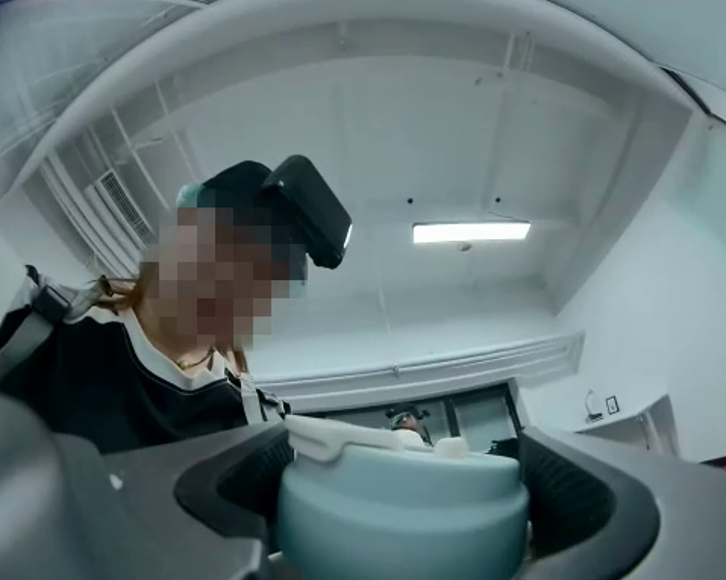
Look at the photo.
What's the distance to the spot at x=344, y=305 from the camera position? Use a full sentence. The estimated depth of the spot at x=344, y=305 from the camera is 3.39m.
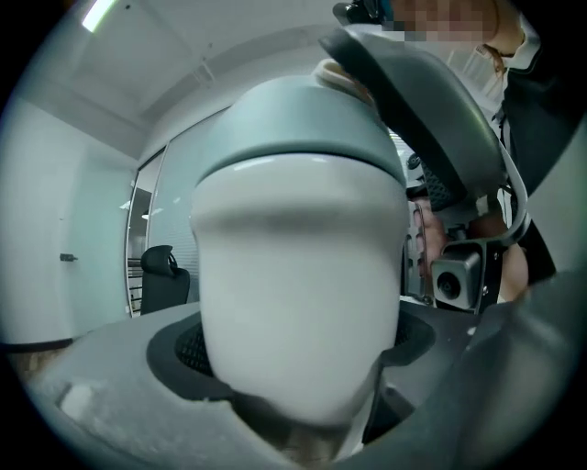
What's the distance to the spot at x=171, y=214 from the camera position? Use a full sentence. The estimated depth of the spot at x=171, y=214 from the camera is 0.88m.
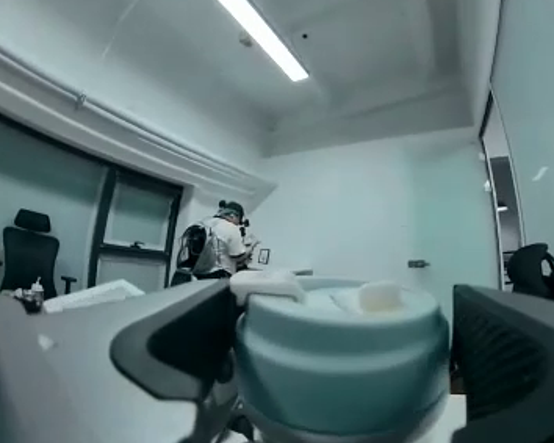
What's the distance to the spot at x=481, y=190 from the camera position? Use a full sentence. The estimated depth of the spot at x=481, y=190 from the camera is 1.78m.
